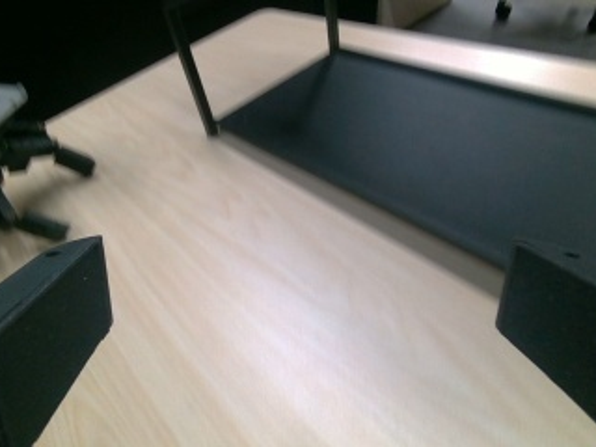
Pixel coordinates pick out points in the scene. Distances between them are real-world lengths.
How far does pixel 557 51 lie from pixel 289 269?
6.178 feet

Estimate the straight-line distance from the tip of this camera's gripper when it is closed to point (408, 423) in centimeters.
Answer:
13.0

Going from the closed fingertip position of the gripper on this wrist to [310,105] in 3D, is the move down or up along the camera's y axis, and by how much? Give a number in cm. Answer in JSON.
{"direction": "up", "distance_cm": 12.4}

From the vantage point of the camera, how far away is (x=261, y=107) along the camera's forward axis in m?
0.416

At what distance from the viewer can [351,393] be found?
0.206 metres

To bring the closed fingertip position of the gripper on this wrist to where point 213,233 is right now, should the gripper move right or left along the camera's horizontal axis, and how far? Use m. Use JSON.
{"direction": "left", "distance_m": 0.064}

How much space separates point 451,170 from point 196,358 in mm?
221

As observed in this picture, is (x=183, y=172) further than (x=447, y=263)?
Yes

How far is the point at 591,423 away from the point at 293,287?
0.514 feet

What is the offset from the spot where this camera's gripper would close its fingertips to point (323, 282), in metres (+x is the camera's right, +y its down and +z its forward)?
(0.016, 0.031, 0.146)

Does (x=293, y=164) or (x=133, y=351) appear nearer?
(x=133, y=351)

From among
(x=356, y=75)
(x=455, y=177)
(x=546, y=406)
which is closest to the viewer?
(x=546, y=406)

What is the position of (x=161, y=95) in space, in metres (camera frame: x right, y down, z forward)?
(-0.173, -0.162, 0.499)

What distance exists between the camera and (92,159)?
1.278 ft

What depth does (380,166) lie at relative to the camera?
0.320 m

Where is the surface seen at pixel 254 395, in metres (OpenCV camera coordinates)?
(-0.023, 0.090, 0.211)

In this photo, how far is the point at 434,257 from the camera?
26.2 cm

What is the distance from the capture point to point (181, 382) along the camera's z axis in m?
0.220

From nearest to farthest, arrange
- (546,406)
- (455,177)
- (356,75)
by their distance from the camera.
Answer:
1. (546,406)
2. (455,177)
3. (356,75)

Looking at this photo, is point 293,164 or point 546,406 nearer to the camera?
point 546,406

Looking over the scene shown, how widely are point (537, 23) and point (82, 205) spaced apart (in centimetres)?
206.3

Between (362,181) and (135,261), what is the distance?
18.0 cm

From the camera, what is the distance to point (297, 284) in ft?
0.854

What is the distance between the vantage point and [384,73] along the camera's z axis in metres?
0.431

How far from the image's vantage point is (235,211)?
319 millimetres

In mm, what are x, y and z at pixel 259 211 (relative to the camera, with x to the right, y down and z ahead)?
(-30, -10, 316)

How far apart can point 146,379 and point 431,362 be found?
0.156m
